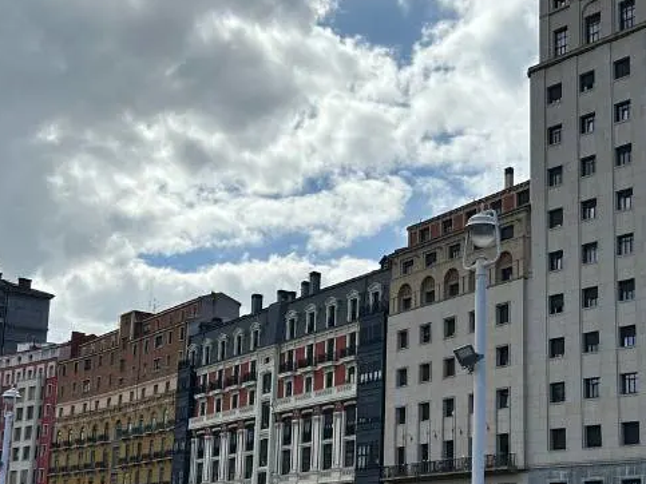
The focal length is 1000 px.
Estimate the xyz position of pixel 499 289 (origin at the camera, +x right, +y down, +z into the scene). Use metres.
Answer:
(11.43, 3.05, 64.35)

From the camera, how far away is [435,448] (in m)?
66.6

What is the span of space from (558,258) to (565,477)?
13.6 metres

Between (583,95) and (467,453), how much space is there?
24.4 m

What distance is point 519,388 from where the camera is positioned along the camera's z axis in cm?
6096

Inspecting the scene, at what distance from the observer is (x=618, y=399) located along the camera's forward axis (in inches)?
2171

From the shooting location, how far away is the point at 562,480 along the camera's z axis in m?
57.0

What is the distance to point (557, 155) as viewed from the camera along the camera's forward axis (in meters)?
63.6

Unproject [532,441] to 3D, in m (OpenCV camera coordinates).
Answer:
(12.69, 12.11, 59.30)

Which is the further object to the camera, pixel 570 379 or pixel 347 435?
pixel 347 435

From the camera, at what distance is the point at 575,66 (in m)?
64.6

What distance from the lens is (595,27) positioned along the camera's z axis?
214 feet

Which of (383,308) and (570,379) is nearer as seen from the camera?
(570,379)

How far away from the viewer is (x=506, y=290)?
6386 centimetres

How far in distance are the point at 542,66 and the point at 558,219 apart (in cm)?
1119

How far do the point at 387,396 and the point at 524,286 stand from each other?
1504 cm

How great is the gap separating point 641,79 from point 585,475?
24.0 metres

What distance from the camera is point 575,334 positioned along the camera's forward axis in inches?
2307

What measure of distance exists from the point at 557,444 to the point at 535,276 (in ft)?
35.3

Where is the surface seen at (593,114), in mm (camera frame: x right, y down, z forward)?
(16973, -8071, 62491)
